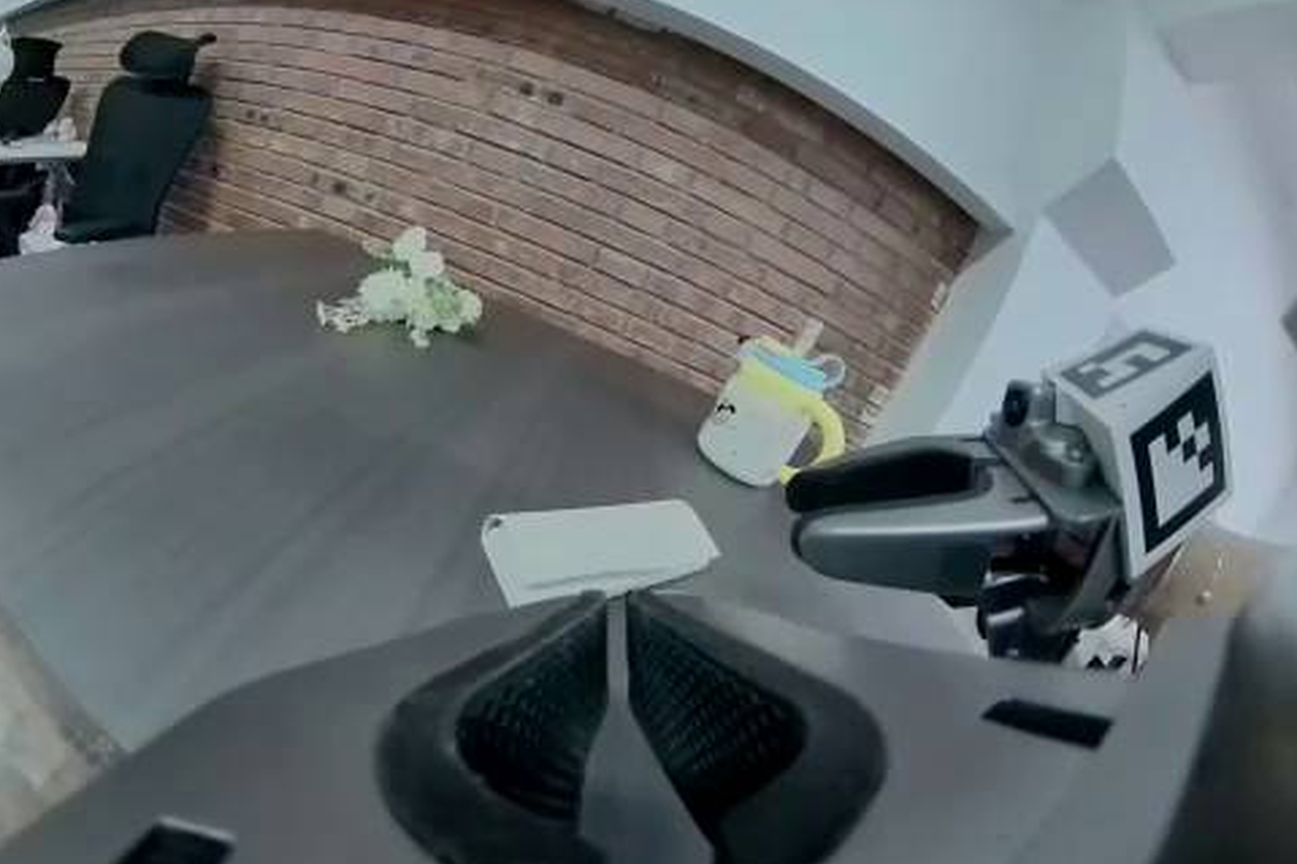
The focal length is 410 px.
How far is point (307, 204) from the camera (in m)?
0.856
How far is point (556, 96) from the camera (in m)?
0.763
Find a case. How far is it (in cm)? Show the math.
Position in the image: (602, 548)
Endpoints: (595, 508), (604, 592)
Size in pixels = sqrt((604 - 595)^2 + (592 - 508)^2) = 84 px
Real size: about 5.3 cm
Distance = focal length * real size / size in pixels = 410 * 5.3 / 84 = 25.9 cm
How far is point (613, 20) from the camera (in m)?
0.695
